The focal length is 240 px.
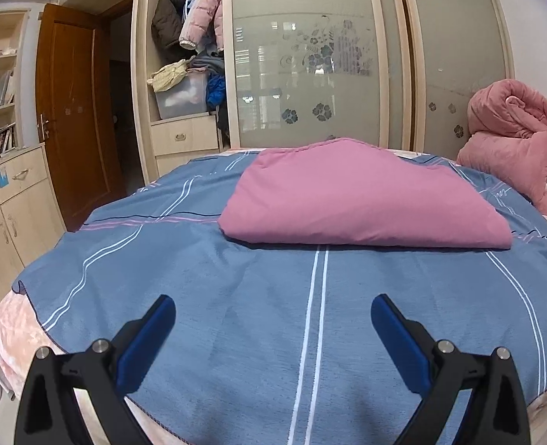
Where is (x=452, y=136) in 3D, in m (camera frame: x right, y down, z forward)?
(1.036, -0.503, 1.031)

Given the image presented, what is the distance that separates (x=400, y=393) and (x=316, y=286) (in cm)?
15.3

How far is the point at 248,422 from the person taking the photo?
134mm

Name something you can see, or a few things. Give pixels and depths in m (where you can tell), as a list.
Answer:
- bed (23, 331)
- blue striped sheet (256, 323): 0.220 m
- sliding-door wardrobe (307, 66): 0.996 m
- pink cloth (354, 198): 0.338 m

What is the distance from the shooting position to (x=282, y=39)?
3.074 feet

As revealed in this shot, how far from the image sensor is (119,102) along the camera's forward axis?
7.392 ft

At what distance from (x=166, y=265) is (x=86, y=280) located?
128mm

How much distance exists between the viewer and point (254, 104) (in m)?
1.110

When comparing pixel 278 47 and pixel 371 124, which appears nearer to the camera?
pixel 278 47

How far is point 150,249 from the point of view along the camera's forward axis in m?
0.320

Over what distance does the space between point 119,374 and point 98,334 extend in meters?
0.200

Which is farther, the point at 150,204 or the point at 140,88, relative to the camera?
the point at 140,88

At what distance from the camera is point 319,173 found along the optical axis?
0.410 meters

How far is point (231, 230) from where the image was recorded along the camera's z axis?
345 millimetres

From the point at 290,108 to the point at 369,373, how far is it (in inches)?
46.15

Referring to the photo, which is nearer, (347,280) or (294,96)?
(347,280)

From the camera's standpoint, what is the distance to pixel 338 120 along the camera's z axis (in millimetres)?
1104

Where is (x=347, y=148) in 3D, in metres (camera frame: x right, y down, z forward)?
(0.165, -0.166, 0.502)
